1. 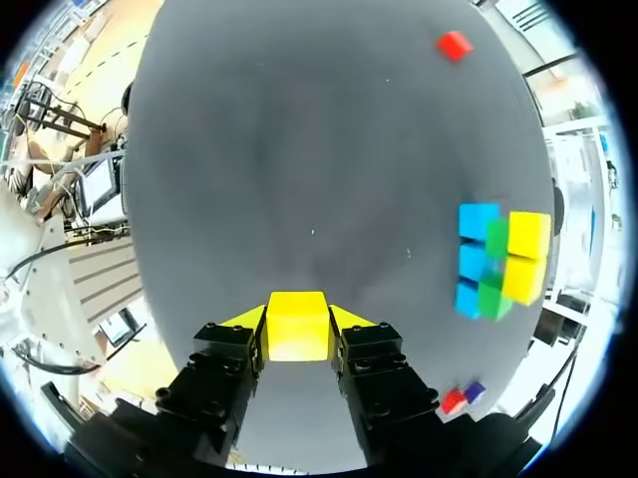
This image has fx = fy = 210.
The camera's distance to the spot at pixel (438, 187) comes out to 0.151 m.
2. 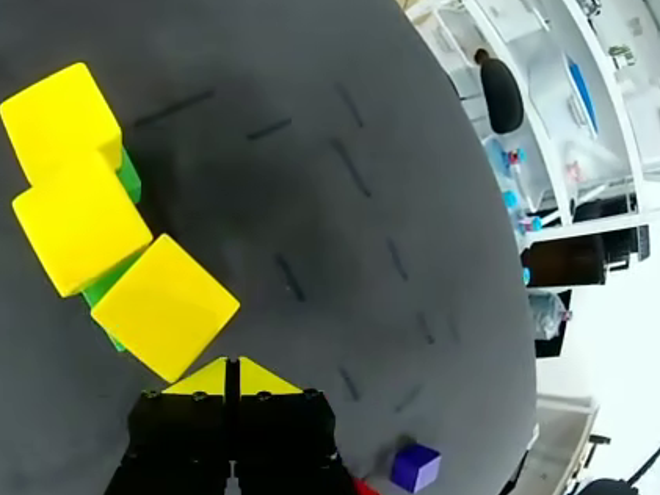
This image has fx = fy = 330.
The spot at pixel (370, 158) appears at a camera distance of 0.245 m.
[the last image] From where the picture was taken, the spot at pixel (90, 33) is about 0.134 m away.
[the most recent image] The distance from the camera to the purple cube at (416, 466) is 0.226 m.
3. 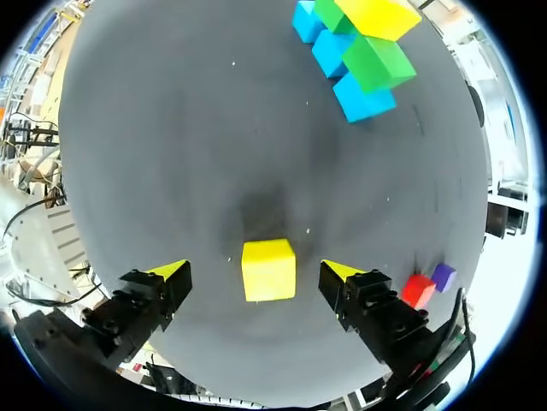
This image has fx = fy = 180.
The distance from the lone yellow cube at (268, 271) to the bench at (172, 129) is 0.113 m.
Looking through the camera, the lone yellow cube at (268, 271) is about 0.093 m away.
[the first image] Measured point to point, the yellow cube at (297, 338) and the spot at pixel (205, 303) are 0.091 m apart.
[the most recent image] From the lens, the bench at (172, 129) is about 0.111 m away.
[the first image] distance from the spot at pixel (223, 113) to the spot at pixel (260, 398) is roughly 0.258 m
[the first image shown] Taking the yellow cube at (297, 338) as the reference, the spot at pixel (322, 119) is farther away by 0.047 m.
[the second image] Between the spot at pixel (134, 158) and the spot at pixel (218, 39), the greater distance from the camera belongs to the spot at pixel (218, 39).
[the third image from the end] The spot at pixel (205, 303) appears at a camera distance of 0.144 m.
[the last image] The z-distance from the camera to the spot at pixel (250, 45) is 0.103 m.
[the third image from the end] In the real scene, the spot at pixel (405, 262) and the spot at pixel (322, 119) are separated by 0.127 m, point to point.
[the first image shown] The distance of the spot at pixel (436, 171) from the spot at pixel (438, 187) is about 0.014 m.
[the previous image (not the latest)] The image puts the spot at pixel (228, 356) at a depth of 0.171 m.
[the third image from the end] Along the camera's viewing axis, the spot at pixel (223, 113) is 0.130 m out.
